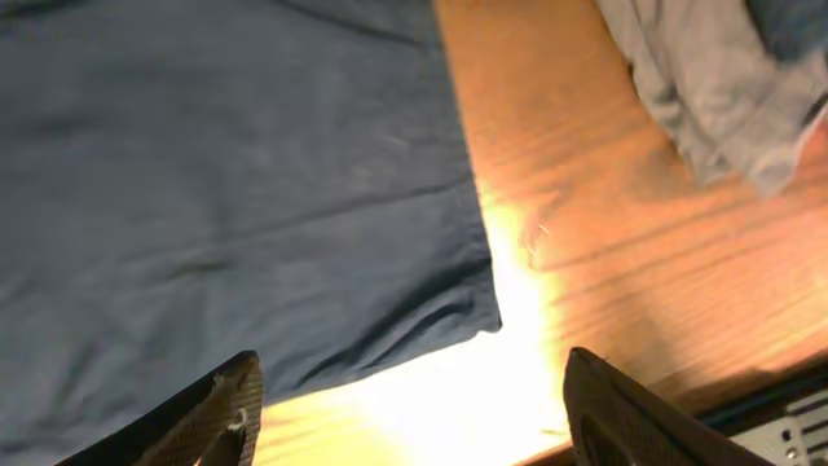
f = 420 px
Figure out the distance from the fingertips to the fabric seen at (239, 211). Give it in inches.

7.6 inches

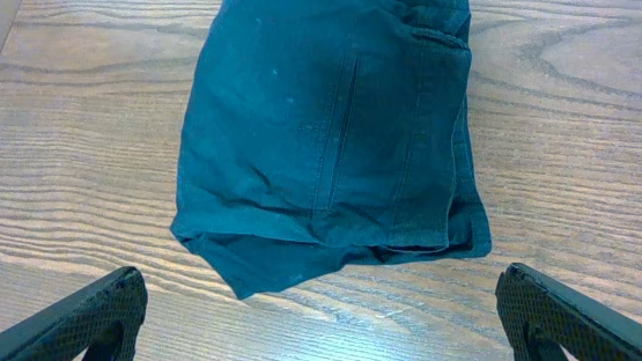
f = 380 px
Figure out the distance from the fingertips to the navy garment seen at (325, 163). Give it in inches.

8.8 inches

